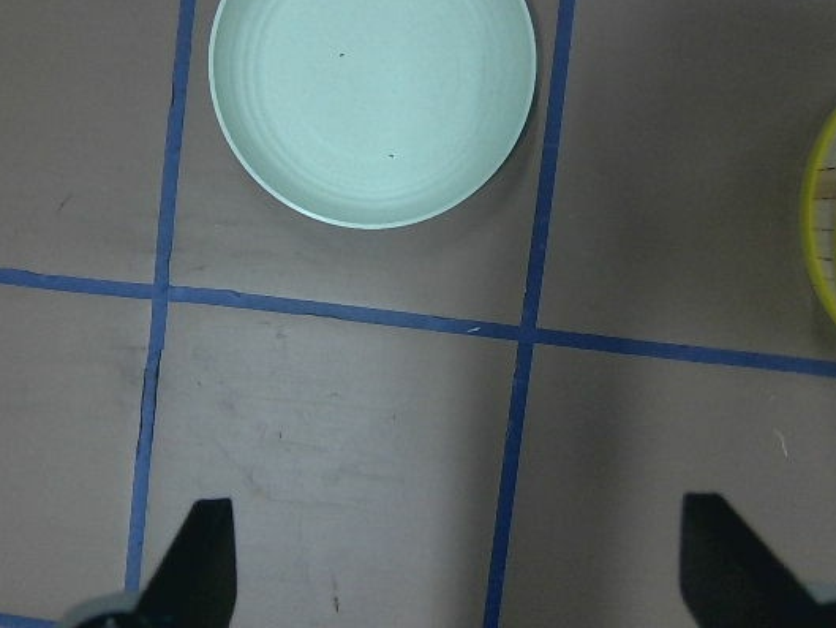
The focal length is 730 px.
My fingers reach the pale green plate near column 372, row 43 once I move 2.8 cm left, 15.6 cm up and 32.3 cm forward.
